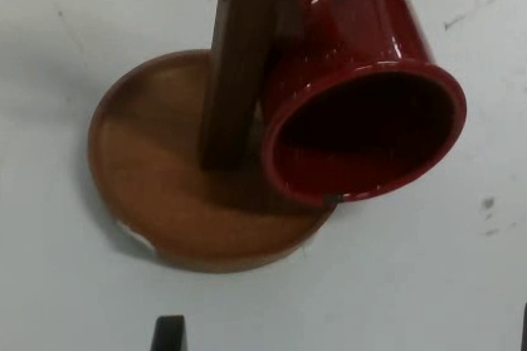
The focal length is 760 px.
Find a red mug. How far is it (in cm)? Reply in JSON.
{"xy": [362, 113], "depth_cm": 43.5}
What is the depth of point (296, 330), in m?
0.418
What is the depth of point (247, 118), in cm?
39.1
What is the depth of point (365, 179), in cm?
41.6
